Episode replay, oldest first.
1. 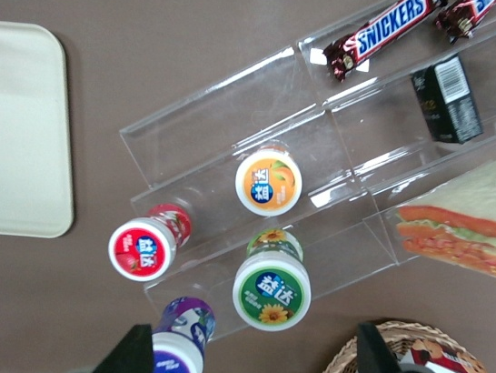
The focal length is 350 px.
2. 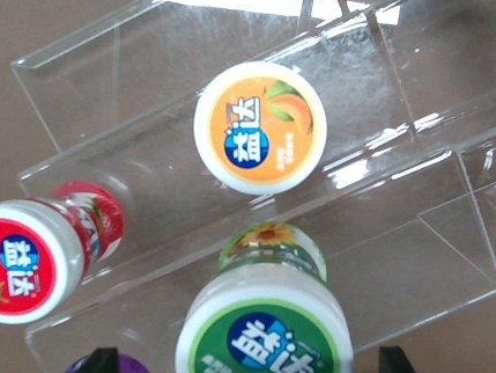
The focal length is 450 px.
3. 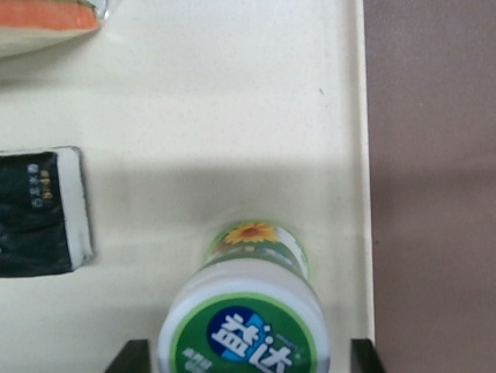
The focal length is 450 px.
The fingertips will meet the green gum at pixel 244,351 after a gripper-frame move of 0.1cm left, 0.9cm up and 1.8cm back.
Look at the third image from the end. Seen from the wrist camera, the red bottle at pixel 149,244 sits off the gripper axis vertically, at 0.2cm up.
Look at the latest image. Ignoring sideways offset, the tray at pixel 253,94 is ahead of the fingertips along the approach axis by 6.1cm.
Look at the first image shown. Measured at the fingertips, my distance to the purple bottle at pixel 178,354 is 13.2cm.
